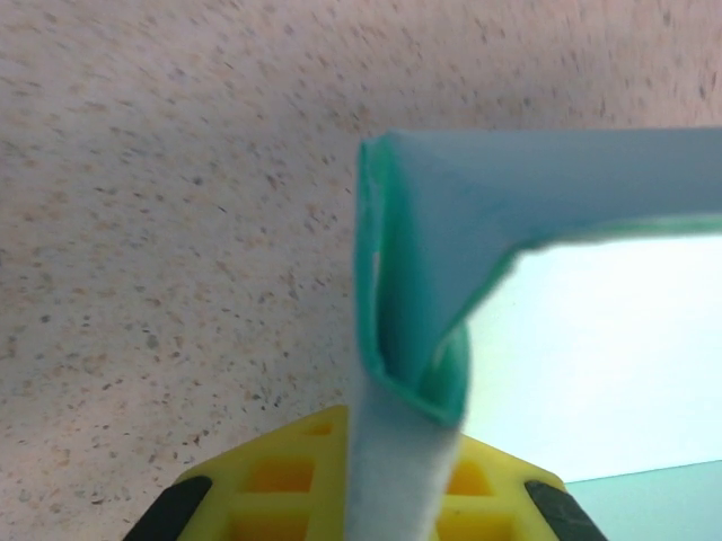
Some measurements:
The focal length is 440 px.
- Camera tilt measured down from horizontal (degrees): 83 deg
